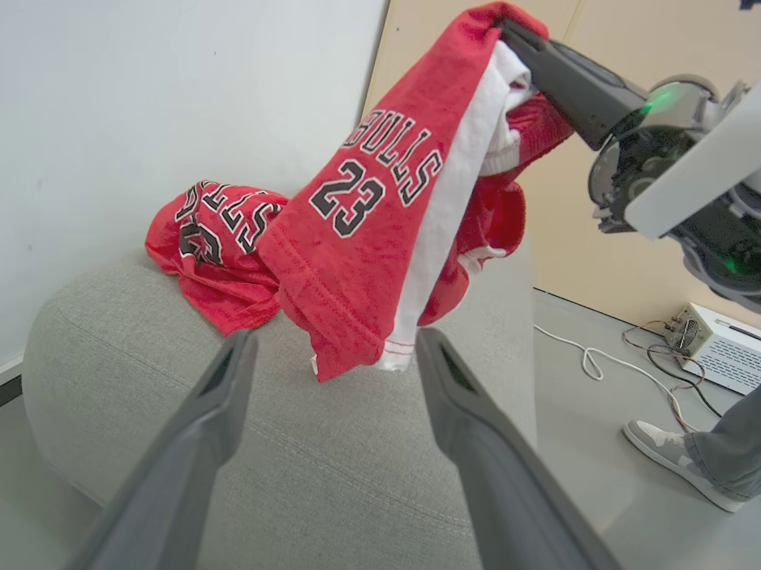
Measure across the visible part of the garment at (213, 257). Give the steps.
Real span ≈ 14.4 cm
Edges: (209, 320), (219, 183)
Apparent span = √((219 − 209)² + (320 − 183)²) = 137 px
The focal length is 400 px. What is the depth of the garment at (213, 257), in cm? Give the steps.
Depth = focal length × real span / apparent span = 400 × 14.4 / 137 = 42.0 cm
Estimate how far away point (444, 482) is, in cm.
32.8
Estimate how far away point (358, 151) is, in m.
0.201
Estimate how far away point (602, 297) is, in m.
1.535
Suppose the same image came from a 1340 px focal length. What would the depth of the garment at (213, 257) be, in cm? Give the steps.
Depth = focal length × real span / apparent span = 1340 × 14.4 / 137 = 140.8 cm
